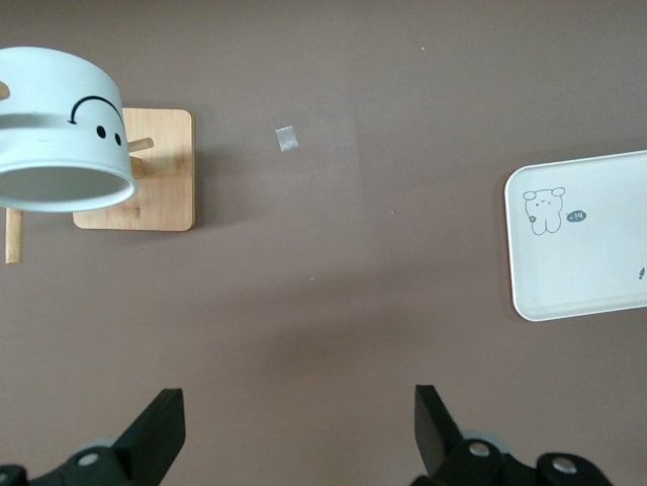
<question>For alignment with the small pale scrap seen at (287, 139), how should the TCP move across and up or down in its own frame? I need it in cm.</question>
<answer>Left 4.3 centimetres, then up 17.5 centimetres</answer>
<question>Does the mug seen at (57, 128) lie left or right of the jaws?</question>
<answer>Left</answer>
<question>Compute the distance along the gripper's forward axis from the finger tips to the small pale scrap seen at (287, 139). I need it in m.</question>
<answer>0.380 metres</answer>
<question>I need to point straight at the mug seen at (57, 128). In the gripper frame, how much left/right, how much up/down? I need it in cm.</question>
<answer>Left 16.0 centimetres, then up 13.0 centimetres</answer>
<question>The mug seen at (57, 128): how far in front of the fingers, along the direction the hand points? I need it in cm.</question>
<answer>9.3 centimetres</answer>
